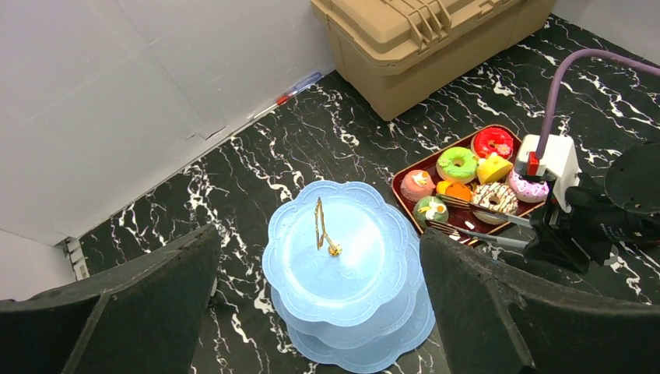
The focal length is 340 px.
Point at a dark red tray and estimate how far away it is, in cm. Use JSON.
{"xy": [461, 216], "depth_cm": 56.0}
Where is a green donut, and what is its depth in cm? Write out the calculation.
Position in the image: (457, 164)
Edges: (437, 161), (477, 167)
Size in pixels = sqrt((477 - 437)^2 + (167 - 161)^2) = 40 px
Physical size ≈ 6.6 cm
Depth = focal length * physical size / size in pixels = 340 * 6.6 / 40 = 56.1 cm
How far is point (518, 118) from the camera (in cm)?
62.9
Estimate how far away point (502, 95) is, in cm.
65.9
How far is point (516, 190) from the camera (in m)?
0.537
